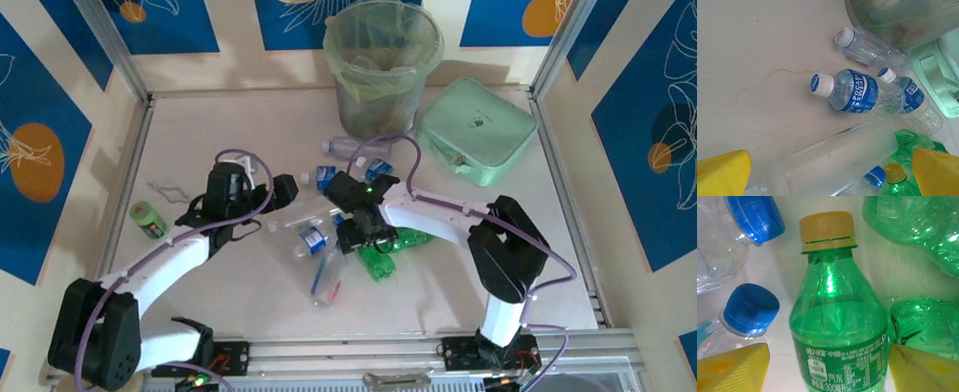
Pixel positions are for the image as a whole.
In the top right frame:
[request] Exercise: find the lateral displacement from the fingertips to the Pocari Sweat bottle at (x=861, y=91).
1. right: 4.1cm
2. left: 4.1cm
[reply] 1. right: 4.1cm
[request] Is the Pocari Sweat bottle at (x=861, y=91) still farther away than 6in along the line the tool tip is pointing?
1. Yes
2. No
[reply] 2. No
